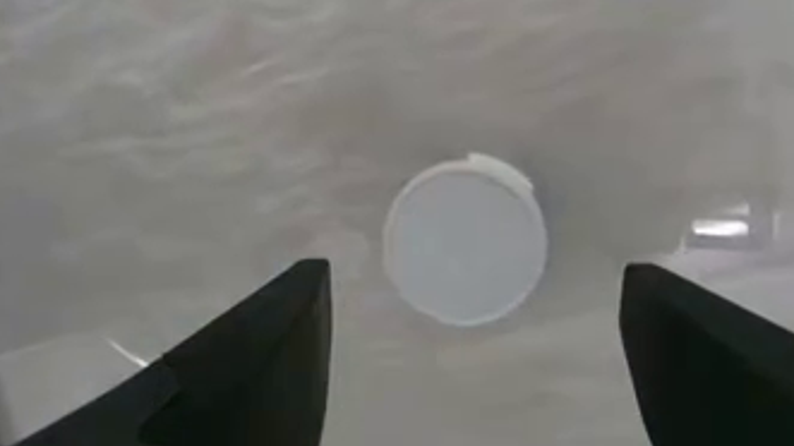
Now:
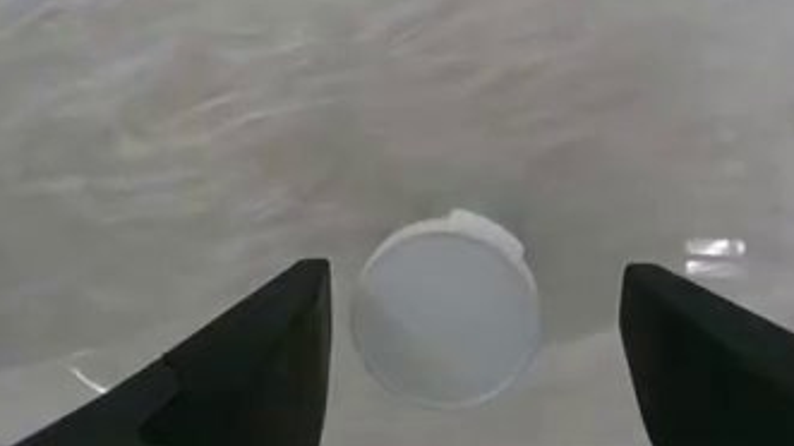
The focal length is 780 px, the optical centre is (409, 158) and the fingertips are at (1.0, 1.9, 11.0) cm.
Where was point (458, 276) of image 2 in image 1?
[475, 213]
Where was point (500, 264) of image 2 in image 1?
[511, 201]
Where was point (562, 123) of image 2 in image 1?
[575, 82]
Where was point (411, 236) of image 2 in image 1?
[432, 175]
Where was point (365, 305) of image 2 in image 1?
[392, 244]
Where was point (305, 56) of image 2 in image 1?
[338, 24]
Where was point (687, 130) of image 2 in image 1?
[694, 89]
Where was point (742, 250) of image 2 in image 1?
[747, 213]
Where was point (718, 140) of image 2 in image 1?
[725, 97]
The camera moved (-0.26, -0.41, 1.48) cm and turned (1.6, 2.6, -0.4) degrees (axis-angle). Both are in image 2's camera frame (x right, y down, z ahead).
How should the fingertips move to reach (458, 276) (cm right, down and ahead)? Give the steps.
Match in image 1: (475, 213)
Lens distortion: small
With the camera's turn undone = (475, 213) rotated by (-1.6, -2.6, 0.4) degrees = (439, 235)
Shift in y = 235 - 276 = -41 px
Pixels from centre = 235 - 158 = 77 px
Depth = (focal length * move down - pixels from centre * move ahead) / shift = (780 * (-0.41) - 77 * 1.48) / (-41) = (-319.8 - 113.96) / (-41) = -433.76 / (-41) = 10.6 cm
Right of the camera = (x - centre x) * depth / focal length = (458 - 409) * 10.6 / 780 = 0.7 cm
Down from the camera = (y - centre y) * depth / focal length = (276 - 158) * 10.6 / 780 = 1.6 cm
Offset = (right, down, depth) - fingertips = (0.7, 1.6, 10.6) - (1.0, 1.9, 11.0) = (-0.3, -0.3, -0.4) cm
Would closing now pinch that exact spot? yes
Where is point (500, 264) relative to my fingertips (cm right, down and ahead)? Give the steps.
Match in image 1: (511, 201)
Lens distortion: small
With the camera's turn undone = (511, 201) rotated by (-1.6, -2.6, 0.4) degrees = (475, 223)
Shift in y = 223 - 264 = -41 px
Pixels from centre = 223 - 158 = 65 px
Depth = (focal length * move down - pixels from centre * move ahead) / shift = (780 * (-0.41) - 65 * 1.48) / (-41) = (-319.8 - 96.2) / (-41) = -416 / (-41) = 10.1 cm
Right of the camera = (x - centre x) * depth / focal length = (500 - 409) * 10.1 / 780 = 1.2 cm
Down from the camera = (y - centre y) * depth / focal length = (264 - 158) * 10.1 / 780 = 1.4 cm
Offset = (right, down, depth) - fingertips = (1.2, 1.4, 10.1) - (1.0, 1.9, 11.0) = (0.2, -0.5, -0.9) cm
Would closing now pinch that exact spot? yes
